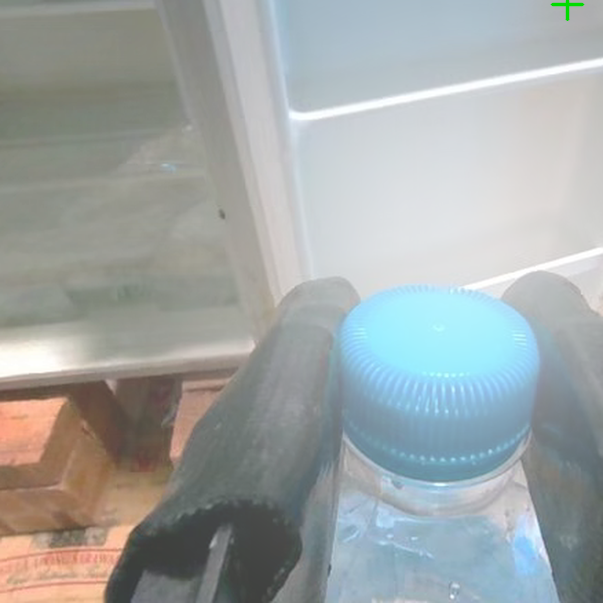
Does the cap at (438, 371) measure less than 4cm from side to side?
Yes
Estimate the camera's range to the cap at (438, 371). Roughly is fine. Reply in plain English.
The cap at (438, 371) sits 7cm from the camera.
